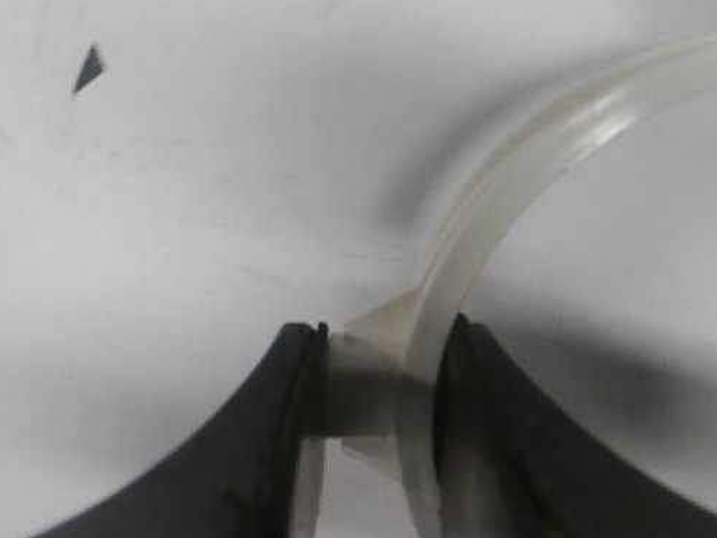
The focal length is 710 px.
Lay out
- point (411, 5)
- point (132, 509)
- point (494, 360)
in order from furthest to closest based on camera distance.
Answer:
point (411, 5), point (494, 360), point (132, 509)

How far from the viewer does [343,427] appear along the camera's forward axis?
125 mm

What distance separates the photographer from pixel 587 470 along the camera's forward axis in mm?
78

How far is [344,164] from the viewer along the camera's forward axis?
155mm

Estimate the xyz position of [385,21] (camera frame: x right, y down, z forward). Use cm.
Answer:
(0.6, -5.3, 14.8)

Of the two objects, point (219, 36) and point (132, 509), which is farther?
point (219, 36)

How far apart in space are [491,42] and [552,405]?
0.280 ft

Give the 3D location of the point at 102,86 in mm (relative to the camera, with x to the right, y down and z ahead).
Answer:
(-55, -39, 152)

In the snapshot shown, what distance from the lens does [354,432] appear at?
12.5 centimetres

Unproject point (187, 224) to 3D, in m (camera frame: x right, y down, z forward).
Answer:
(-0.038, -0.010, 0.158)

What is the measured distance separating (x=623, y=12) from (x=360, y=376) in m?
0.095

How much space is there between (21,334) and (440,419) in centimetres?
10.0

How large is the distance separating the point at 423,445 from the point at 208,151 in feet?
0.253

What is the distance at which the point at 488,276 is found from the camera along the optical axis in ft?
0.525

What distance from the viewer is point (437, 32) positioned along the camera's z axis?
0.486 ft

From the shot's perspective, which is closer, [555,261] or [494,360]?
[494,360]

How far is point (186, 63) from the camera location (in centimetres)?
15.0

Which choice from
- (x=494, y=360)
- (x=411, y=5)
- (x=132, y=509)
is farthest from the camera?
(x=411, y=5)

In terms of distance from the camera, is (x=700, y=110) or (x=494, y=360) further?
(x=700, y=110)

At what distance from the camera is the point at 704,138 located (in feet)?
0.500

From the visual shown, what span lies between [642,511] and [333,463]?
0.340ft

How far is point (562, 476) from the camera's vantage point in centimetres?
7.6
